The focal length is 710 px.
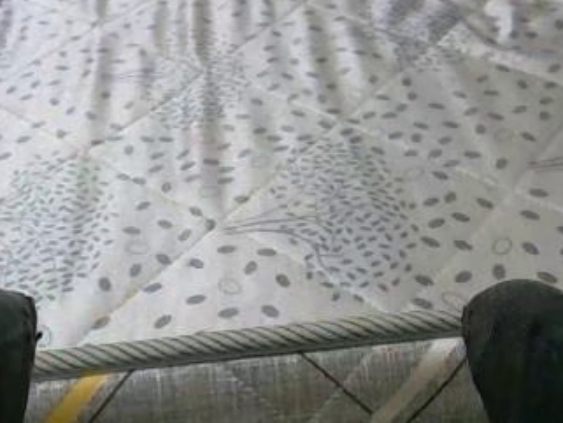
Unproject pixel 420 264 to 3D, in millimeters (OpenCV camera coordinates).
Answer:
(61, 24, 324)

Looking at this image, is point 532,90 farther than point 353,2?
No

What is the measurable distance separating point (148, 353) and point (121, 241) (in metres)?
0.07

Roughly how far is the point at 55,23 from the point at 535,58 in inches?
12.16

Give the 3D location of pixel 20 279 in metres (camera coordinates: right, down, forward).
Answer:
(-0.119, 0.031, 0.313)

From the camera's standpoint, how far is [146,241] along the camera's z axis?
332 mm

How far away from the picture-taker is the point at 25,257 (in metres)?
0.32

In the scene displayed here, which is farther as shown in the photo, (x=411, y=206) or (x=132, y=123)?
(x=132, y=123)

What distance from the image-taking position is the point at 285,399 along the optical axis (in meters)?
0.29

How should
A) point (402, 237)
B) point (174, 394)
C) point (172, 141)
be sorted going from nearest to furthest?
point (174, 394), point (402, 237), point (172, 141)

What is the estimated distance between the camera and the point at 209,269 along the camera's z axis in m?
0.32

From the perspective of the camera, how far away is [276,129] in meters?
0.40

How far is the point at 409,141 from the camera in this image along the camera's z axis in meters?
0.39

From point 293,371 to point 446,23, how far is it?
281 millimetres

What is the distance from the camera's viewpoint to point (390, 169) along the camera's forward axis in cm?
37.1

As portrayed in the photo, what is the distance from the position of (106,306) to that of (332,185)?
12.9 centimetres

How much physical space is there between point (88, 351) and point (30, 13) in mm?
307

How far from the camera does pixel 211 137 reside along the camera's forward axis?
39.1 centimetres

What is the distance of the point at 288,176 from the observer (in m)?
0.37

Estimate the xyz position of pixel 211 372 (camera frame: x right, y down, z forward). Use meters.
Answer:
(-0.029, 0.066, 0.285)

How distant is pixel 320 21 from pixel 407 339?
0.26 meters

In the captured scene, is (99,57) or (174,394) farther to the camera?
(99,57)

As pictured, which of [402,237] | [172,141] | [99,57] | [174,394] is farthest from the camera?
[99,57]
